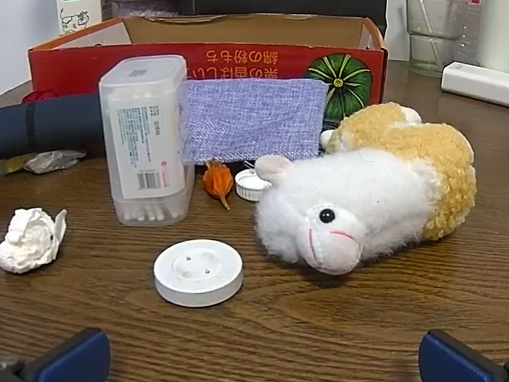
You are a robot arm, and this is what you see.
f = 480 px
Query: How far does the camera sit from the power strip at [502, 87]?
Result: 48.5cm
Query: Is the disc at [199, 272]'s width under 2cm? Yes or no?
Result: no
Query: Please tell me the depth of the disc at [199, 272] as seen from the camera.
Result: 21.3cm
